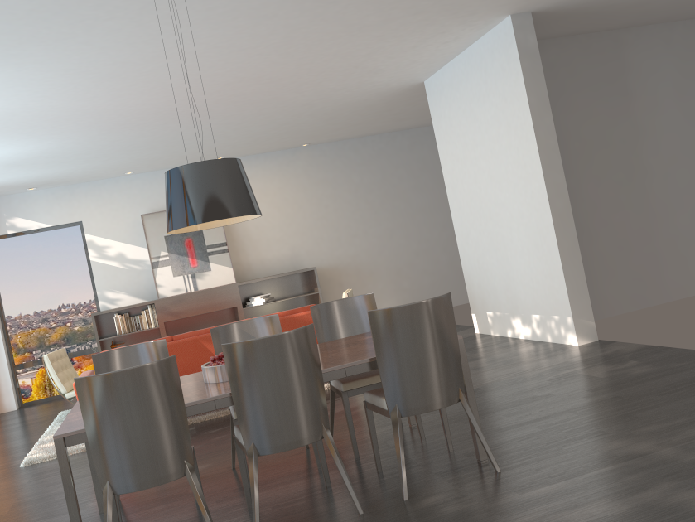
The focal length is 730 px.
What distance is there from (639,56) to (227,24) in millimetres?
5151

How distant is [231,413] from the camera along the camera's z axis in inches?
184

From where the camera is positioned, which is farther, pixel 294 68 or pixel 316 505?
pixel 294 68

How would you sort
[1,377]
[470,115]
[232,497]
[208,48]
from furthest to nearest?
[1,377]
[470,115]
[208,48]
[232,497]

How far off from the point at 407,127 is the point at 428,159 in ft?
2.41

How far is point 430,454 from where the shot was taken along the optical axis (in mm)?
4410

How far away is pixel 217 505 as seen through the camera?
14.0ft

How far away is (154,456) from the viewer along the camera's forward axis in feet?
11.3

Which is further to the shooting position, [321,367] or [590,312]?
[590,312]

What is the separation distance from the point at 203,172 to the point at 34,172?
653cm

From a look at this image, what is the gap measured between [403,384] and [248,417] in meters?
0.81

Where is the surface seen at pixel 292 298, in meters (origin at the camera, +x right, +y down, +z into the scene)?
(-0.84, 0.58, 11.31)

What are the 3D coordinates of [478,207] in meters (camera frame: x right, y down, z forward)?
(1.47, -0.60, 8.27)

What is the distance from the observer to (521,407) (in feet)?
16.6

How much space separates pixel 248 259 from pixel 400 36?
5.85 metres

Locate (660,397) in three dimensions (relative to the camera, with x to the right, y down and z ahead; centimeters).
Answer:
(196, 85, 463)

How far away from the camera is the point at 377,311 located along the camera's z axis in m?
3.78

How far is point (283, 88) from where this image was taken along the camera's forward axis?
7.86 m

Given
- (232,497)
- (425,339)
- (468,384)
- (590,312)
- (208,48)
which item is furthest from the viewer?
(590,312)

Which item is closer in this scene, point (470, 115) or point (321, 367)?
point (321, 367)

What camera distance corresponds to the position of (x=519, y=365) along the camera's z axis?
256 inches

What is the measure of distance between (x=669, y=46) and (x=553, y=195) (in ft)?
10.1

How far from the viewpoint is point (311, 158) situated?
12.2 metres
